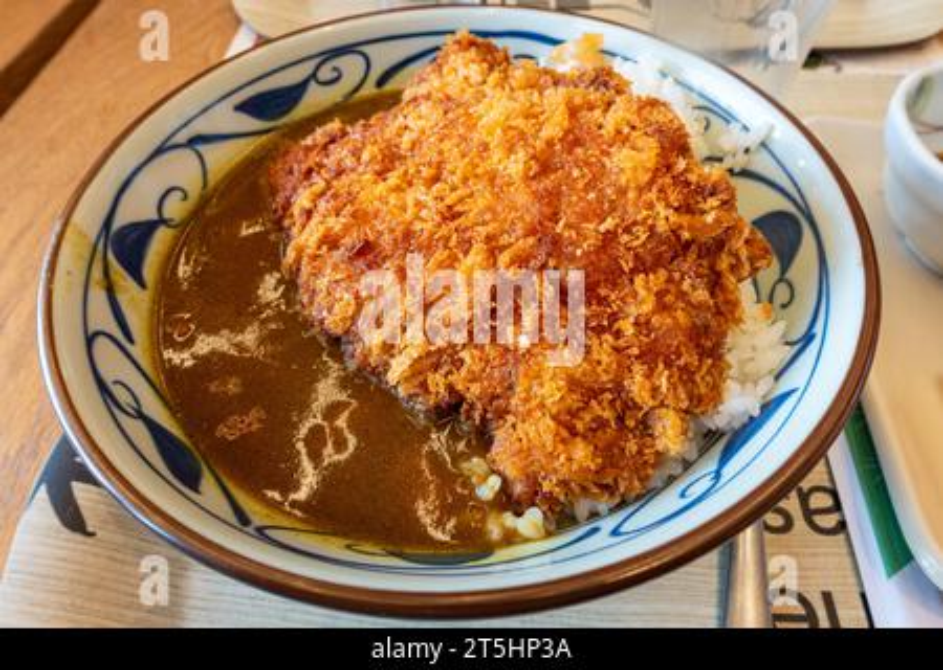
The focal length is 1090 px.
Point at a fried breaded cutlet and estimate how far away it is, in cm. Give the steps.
Location: (531, 214)
Edges: (334, 122), (715, 407)
Size in pixels = sqrt((715 - 334)^2 + (407 - 122)^2) = 476 px
Real size ≈ 13.6 cm
Distance from the camera = focal length * real size / size in pixels = 1090 * 13.6 / 476 = 31.1 cm
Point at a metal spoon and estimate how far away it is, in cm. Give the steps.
Location: (747, 581)
Edges: (747, 627), (755, 522)
Size in pixels = sqrt((755 - 747)^2 + (627 - 522)^2) = 105 px
Real size ≈ 2.8 cm
Distance from the camera = focal length * real size / size in pixels = 1090 * 2.8 / 105 = 29.1 cm
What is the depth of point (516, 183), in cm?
31.9
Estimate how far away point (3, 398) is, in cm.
34.4
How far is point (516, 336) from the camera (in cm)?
30.0
